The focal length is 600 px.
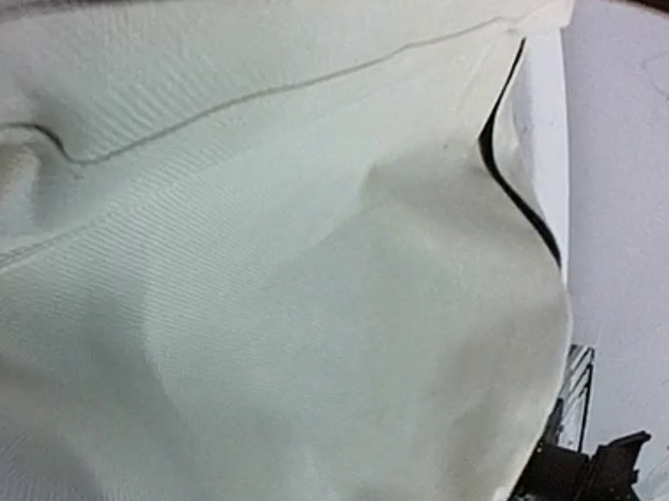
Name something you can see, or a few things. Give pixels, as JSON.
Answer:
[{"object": "student bag", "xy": [176, 313]}]

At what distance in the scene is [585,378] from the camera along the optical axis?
2.340 feet

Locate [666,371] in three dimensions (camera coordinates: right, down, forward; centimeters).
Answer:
(40.3, 13.6, 64.0)

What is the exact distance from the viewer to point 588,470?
52.8cm

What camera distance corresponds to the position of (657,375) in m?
0.648

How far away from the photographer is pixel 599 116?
24.14 inches

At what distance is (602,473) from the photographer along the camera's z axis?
50.9 centimetres

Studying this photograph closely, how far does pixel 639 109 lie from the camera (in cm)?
58.2

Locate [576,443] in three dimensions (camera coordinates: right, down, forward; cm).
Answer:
(33.3, 25.1, 73.9)

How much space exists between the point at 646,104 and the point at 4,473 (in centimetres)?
65.8

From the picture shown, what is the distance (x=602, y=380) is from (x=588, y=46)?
396 millimetres

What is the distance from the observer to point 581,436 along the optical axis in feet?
2.400

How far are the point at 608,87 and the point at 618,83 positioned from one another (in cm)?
1.3

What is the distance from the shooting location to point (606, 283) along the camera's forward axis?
66.4 centimetres
